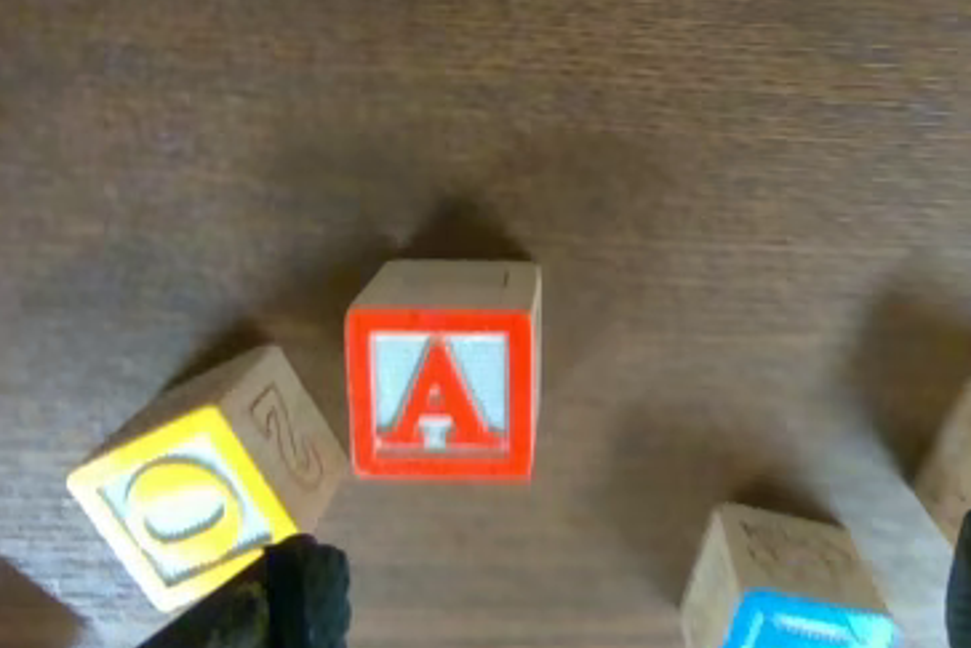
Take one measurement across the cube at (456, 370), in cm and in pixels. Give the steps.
Real span ~ 3.1 cm
Edges: (348, 370), (537, 370)
Span in the image = 537 - 348 = 189 px
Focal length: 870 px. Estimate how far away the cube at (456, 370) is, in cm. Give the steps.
Distance from the camera = focal length * real span / span in the image = 870 * 3.1 / 189 = 14.3 cm
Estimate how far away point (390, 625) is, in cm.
19.0
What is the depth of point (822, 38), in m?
0.159
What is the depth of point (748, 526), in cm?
17.7
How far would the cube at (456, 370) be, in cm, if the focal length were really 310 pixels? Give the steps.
Distance from the camera = focal length * real span / span in the image = 310 * 3.1 / 189 = 5.1 cm
